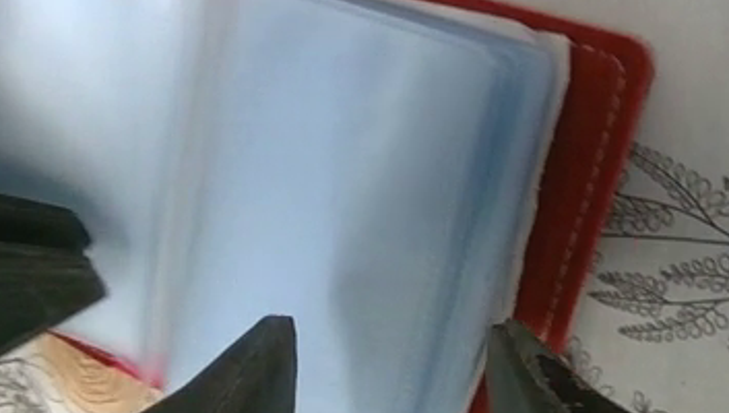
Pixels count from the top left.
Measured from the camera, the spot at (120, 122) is 19.2 cm away.
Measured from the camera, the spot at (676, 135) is 14.4 cm away.
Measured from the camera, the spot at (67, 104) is 19.6 cm away.
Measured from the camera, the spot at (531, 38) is 14.4 cm away.
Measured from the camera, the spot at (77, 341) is 21.9 cm away.
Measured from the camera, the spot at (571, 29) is 15.0 cm away.
